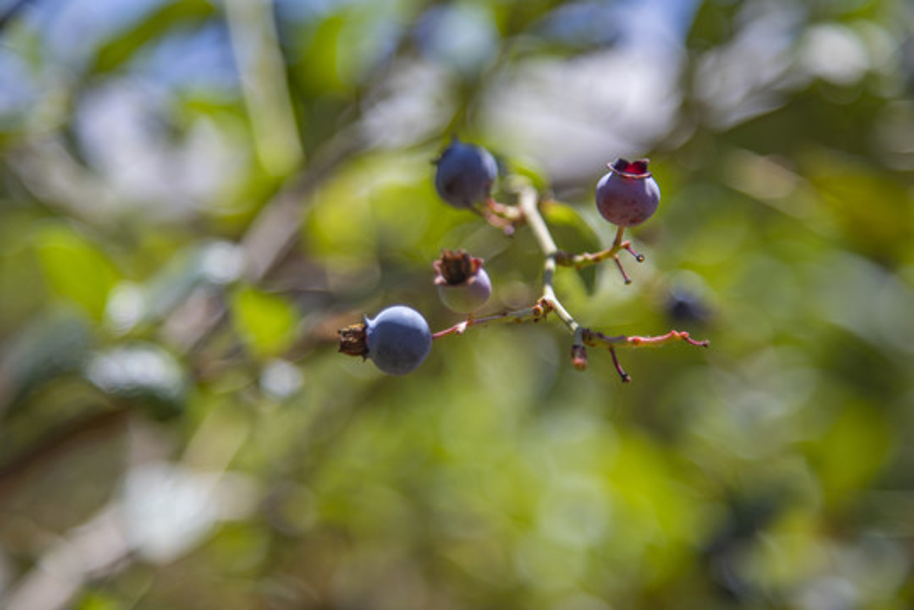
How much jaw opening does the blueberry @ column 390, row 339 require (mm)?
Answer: roughly 10 millimeters
